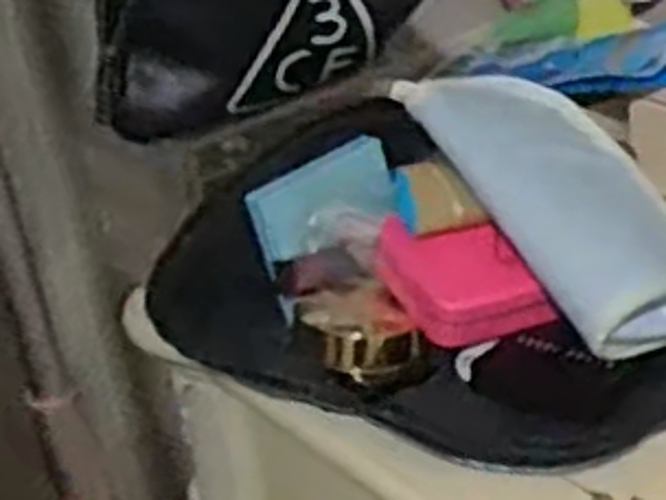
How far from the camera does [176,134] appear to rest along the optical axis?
80.1 cm

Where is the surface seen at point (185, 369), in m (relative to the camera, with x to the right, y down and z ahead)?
(-0.096, 0.079, 0.853)

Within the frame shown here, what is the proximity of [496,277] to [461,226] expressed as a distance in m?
0.04

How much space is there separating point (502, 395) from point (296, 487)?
11.69 inches

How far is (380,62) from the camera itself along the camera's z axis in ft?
2.60

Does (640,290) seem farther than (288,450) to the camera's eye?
No

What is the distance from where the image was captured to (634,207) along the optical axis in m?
0.68

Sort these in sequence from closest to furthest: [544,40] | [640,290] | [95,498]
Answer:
1. [640,290]
2. [95,498]
3. [544,40]

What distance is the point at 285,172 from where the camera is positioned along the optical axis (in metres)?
0.76

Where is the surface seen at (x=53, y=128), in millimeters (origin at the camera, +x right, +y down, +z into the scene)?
(-172, -75, 816)

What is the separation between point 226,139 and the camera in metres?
0.74

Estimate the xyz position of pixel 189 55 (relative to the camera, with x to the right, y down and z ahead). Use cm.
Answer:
(-8.6, -11.7, 78.4)

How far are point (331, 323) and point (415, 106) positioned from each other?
13.7cm

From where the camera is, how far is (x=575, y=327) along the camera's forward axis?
67.0 centimetres

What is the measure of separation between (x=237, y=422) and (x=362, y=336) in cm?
19.2

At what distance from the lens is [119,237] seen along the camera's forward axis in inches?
31.64

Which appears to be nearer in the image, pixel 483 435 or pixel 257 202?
pixel 483 435

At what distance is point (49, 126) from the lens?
811mm

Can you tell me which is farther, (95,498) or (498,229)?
(95,498)

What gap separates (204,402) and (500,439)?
0.26 meters

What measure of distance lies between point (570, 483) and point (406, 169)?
0.686ft

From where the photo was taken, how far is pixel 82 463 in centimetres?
83.8

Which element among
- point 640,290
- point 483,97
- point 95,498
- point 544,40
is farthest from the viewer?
point 544,40
